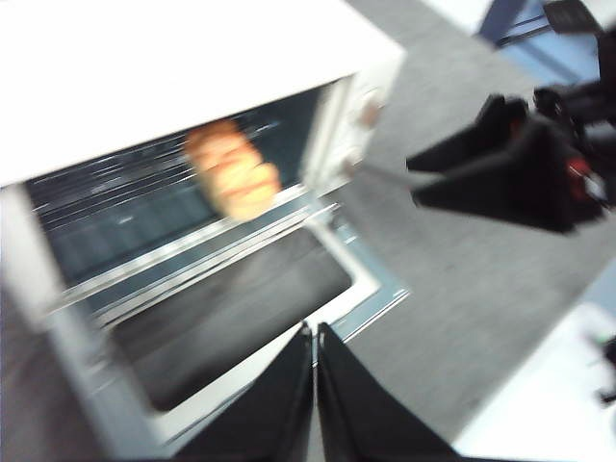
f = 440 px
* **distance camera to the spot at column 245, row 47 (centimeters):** 36
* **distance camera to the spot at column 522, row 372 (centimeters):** 48
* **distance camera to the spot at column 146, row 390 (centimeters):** 38
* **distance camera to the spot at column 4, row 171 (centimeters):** 24
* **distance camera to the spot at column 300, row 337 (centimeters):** 11
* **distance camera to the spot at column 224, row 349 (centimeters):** 41
